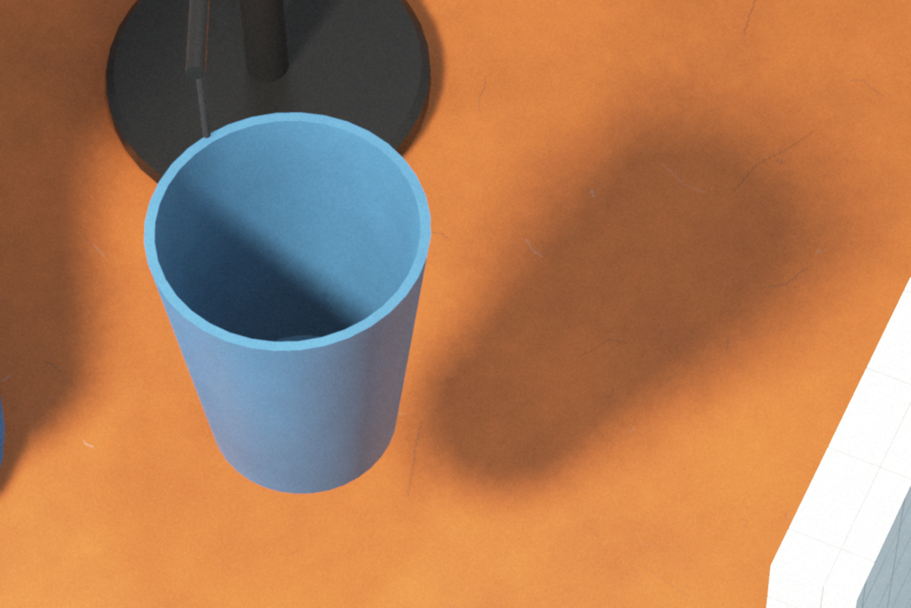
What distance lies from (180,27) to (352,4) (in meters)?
0.063

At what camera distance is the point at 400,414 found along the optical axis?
1.333 metres

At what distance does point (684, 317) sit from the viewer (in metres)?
1.353

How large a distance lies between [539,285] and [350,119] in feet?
0.302

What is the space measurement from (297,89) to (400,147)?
0.143 feet

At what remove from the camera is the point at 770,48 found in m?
1.416

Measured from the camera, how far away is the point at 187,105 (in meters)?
1.389

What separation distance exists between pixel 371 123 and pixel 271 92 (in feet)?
0.126

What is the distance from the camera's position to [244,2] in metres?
1.358

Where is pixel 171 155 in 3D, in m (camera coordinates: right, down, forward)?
(-0.101, -0.053, 1.377)

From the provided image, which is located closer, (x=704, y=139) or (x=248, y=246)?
(x=248, y=246)

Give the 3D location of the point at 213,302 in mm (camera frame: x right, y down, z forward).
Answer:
(-72, 0, 1167)

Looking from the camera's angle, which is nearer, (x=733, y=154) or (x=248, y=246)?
(x=248, y=246)

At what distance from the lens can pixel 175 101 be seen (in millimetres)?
1390

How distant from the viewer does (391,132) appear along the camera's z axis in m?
1.381

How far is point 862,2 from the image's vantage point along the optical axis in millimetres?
1426

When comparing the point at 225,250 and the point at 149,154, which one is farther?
the point at 149,154

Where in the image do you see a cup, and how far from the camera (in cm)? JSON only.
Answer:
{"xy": [290, 272], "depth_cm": 117.8}
